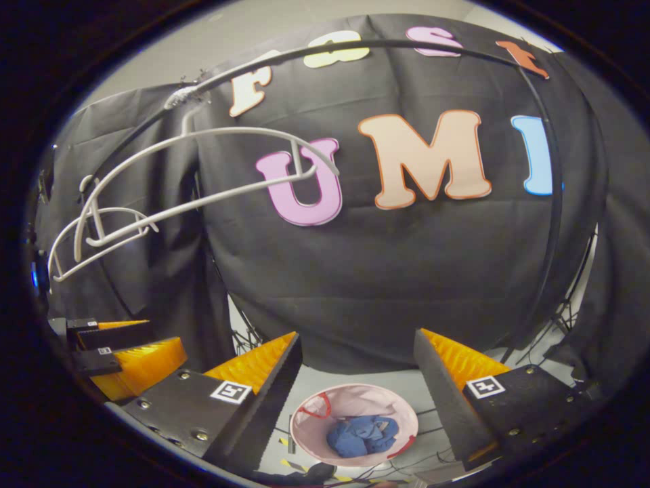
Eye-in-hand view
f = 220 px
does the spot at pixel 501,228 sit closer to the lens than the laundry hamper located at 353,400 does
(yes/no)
Yes.
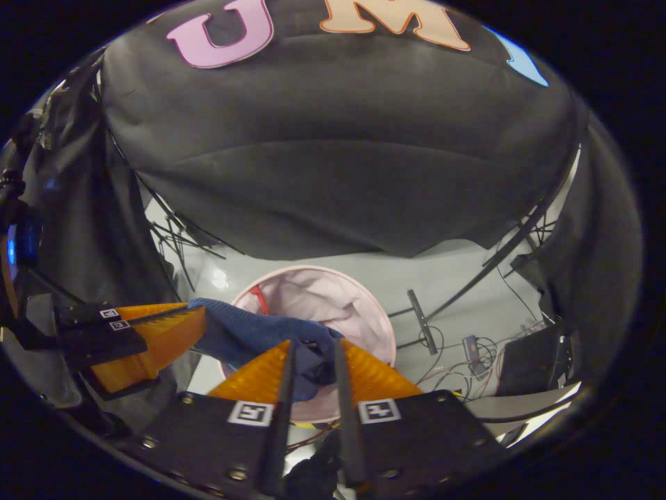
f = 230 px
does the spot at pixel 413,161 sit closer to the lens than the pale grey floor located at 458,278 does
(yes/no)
Yes.
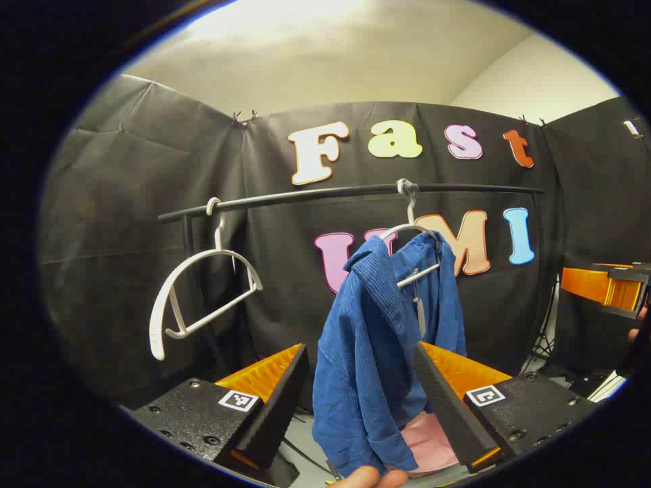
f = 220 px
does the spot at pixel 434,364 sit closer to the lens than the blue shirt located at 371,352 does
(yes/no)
Yes.
